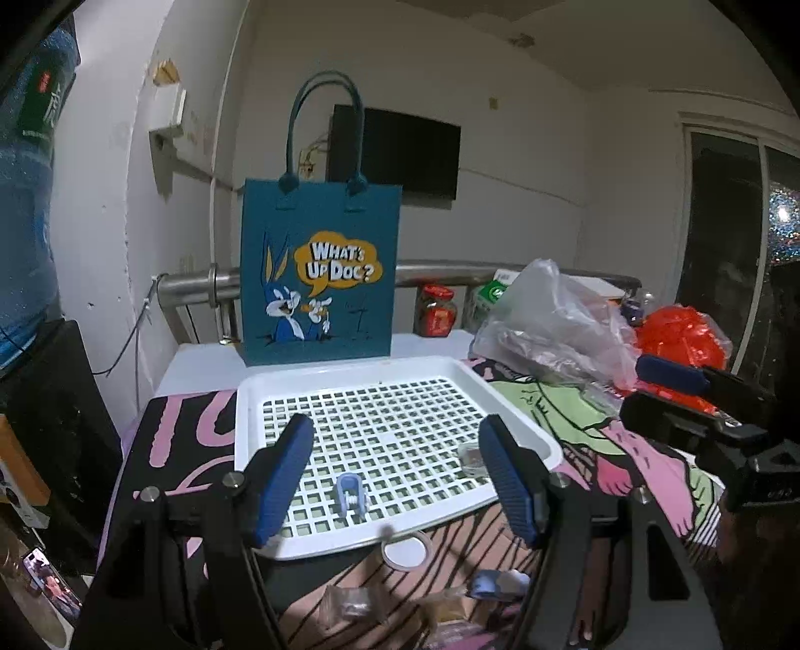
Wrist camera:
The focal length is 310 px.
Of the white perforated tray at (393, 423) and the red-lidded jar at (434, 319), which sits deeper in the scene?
the red-lidded jar
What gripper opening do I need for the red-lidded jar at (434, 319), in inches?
3.4in
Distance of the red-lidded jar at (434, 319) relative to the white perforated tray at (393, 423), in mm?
315mm
